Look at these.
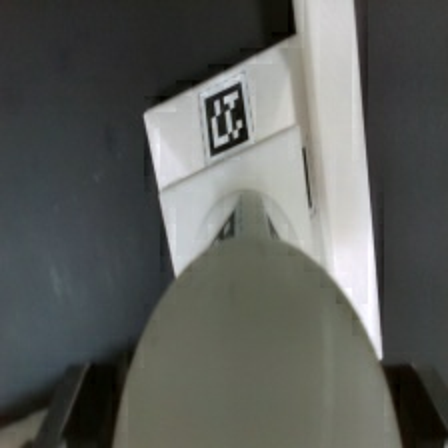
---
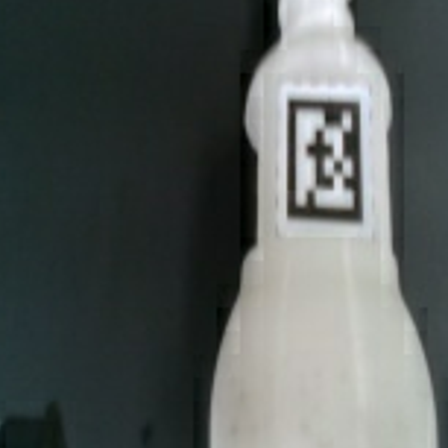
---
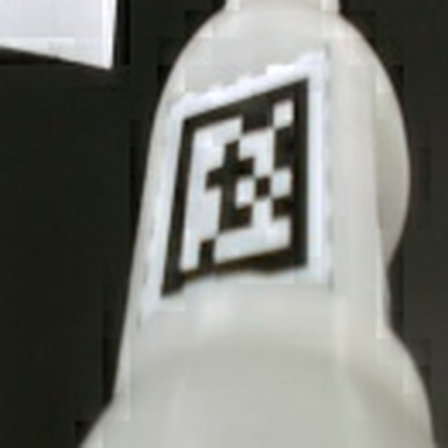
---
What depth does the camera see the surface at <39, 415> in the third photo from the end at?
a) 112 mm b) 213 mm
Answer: b) 213 mm
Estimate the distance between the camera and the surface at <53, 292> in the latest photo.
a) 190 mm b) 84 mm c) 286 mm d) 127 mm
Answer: a) 190 mm
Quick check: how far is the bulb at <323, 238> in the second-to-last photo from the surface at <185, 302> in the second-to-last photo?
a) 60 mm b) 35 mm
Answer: a) 60 mm
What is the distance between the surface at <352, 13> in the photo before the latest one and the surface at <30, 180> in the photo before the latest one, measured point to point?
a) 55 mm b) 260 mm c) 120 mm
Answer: c) 120 mm
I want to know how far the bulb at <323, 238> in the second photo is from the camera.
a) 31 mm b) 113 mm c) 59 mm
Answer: b) 113 mm
